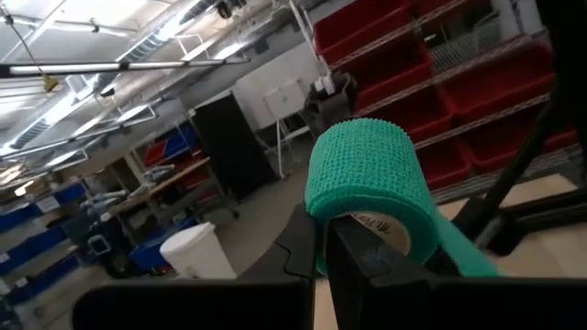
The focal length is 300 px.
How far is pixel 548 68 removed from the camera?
1.606 metres

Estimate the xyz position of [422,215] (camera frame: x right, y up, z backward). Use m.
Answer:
(0.040, -0.015, -0.092)

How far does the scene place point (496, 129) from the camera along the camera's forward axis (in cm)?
173.1

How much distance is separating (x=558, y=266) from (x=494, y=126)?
152.4cm

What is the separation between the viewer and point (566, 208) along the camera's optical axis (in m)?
0.532

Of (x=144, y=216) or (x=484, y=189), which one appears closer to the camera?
(x=484, y=189)

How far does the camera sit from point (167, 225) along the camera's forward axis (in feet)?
11.899

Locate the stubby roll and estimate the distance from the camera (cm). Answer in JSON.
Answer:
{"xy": [367, 183], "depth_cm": 9.2}

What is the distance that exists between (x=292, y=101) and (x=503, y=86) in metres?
3.471

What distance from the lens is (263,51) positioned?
516.4 cm

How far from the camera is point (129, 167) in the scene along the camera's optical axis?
5.150 metres

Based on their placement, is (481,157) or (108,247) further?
(108,247)

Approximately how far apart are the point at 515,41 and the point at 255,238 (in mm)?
2855

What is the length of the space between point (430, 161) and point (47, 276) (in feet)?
16.563

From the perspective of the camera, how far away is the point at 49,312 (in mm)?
3923

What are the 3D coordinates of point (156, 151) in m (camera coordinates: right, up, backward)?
(-2.240, 0.255, -4.760)

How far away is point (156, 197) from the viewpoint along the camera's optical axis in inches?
147.35

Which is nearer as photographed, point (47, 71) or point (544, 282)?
point (544, 282)
